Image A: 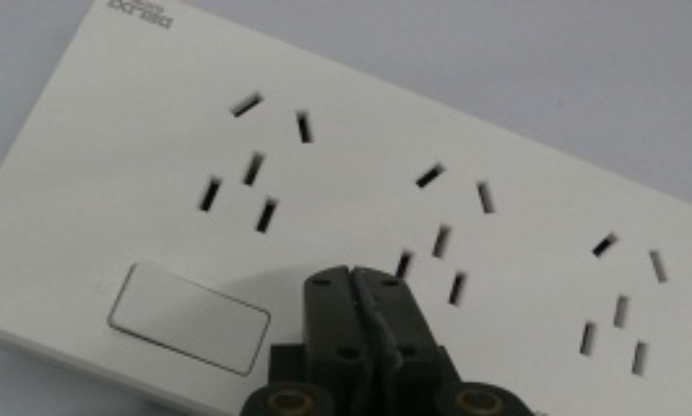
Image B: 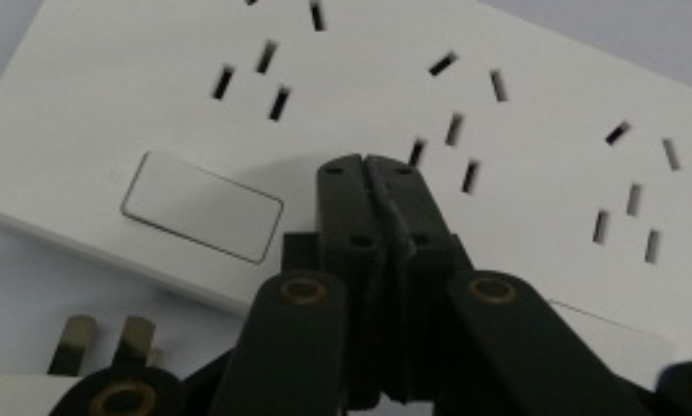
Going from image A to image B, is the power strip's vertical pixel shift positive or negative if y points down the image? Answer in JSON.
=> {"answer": "negative"}
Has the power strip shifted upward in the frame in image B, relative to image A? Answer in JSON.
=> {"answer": "yes"}
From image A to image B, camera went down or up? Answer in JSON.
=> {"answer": "down"}
